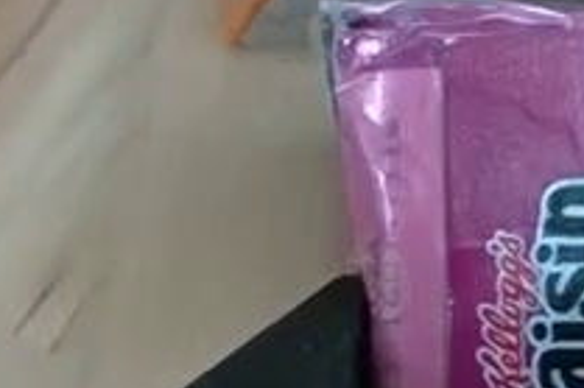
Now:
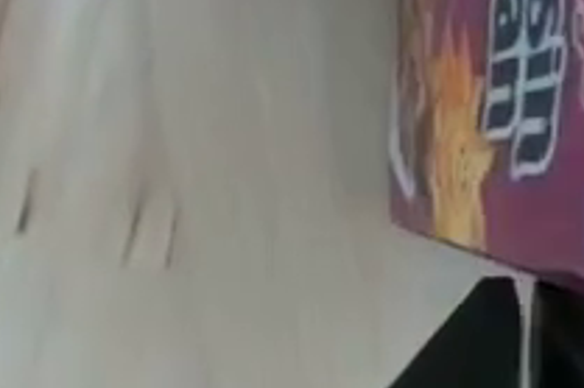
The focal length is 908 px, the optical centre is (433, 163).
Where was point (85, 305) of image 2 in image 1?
out of view
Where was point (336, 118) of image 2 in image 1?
[265, 275]
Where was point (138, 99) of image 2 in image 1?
[87, 192]
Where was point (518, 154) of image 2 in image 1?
hidden
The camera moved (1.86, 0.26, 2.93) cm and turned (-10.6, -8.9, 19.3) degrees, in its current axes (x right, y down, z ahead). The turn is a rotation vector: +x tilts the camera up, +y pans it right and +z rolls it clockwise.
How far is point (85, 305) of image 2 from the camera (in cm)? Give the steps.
Match in image 1: out of view, so can't triangulate
Depth by eye ≈ 22.5 cm
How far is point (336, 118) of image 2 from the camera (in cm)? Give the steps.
Match in image 1: (265, 275)
Lens distortion: small
Corrected for the turn = (265, 275) rotated by (10.6, 8.9, -19.3) degrees = (424, 134)
Shift in x = 424 − 336 = 88 px
Pixels from centre = 424 − 433 = -9 px
Depth = (focal length × move right − pixels from centre × move ahead) / shift = (908 × 1.86 − (-9) × 2.93) / 88 = (1688.88 − (-26.37)) / 88 = 1715.25 / 88 = 19.5 cm
